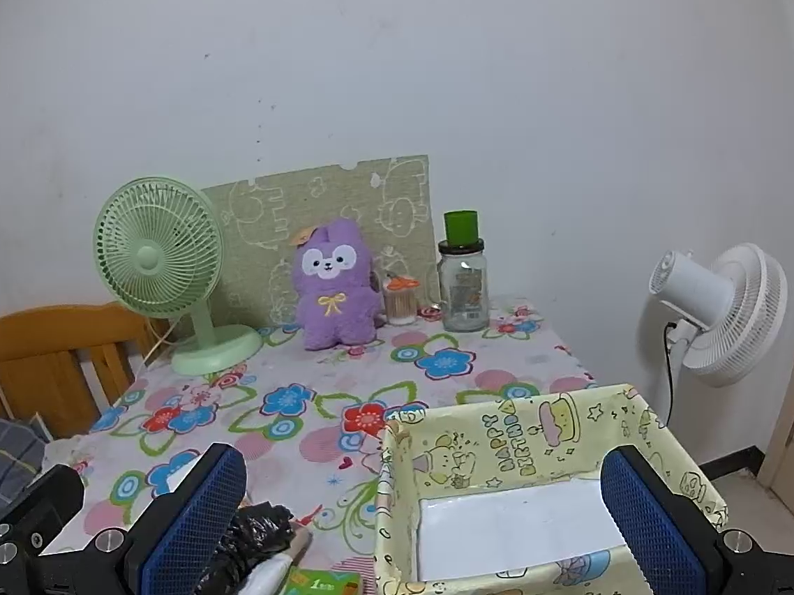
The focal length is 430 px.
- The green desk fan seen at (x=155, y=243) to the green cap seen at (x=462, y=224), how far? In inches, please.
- ~17.7 in
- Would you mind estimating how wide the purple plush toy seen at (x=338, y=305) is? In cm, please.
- ~12.4 cm
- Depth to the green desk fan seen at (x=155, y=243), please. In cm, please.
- ~50.8 cm
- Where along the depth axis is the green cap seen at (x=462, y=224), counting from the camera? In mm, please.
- ~633 mm
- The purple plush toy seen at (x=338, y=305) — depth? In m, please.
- ~0.664 m
